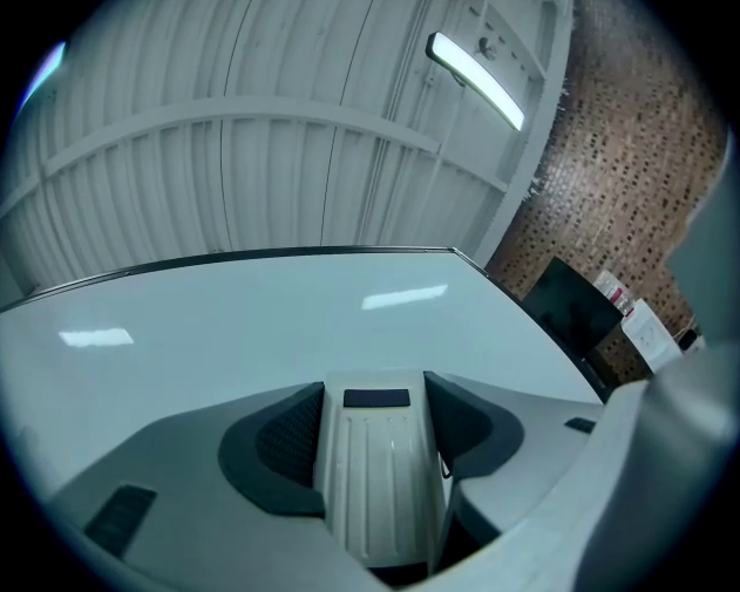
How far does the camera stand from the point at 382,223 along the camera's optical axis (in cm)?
143.5

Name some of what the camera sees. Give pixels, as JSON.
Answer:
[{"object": "board", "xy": [289, 312]}]

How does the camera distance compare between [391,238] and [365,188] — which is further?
[391,238]

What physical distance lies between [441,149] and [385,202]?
0.607 metres

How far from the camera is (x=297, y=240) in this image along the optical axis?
124.4cm

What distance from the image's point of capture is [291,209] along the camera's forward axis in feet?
3.503

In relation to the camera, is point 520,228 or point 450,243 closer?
point 520,228

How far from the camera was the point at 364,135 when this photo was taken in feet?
2.938

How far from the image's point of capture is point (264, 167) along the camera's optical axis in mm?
815

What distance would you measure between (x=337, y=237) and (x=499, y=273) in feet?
5.874

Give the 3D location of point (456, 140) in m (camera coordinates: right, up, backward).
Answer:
(0.676, 1.222, -1.030)

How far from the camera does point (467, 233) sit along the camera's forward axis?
1.905 m

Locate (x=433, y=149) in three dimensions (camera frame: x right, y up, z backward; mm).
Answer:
(468, 1090, -1048)

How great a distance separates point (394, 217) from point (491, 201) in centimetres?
123.0

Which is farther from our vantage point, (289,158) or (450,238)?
(450,238)

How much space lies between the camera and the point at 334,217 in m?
1.239

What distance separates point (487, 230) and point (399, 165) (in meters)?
1.337

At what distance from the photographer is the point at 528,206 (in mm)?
1285
